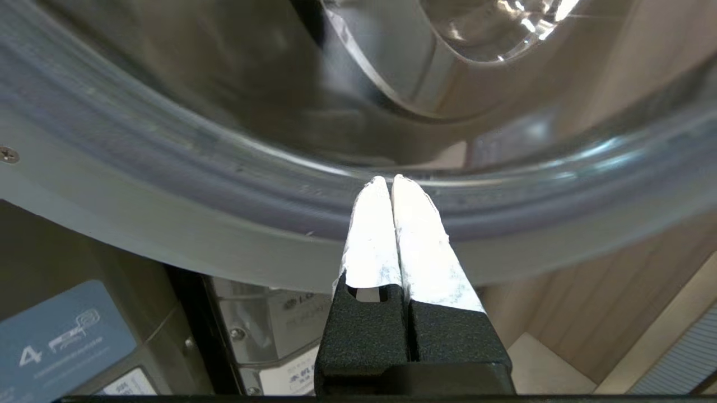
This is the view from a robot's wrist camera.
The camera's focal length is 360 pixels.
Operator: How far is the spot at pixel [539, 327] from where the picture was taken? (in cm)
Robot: 160.3 centimeters.
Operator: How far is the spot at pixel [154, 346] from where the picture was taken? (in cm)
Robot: 35.3 centimeters.
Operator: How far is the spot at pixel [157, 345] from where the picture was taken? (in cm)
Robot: 35.6 centimeters.
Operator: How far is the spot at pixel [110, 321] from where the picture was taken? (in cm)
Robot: 30.1 centimeters.
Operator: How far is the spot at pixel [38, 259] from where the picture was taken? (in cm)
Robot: 24.3 centimeters.
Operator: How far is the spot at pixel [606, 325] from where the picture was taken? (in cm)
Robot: 133.2 centimeters.
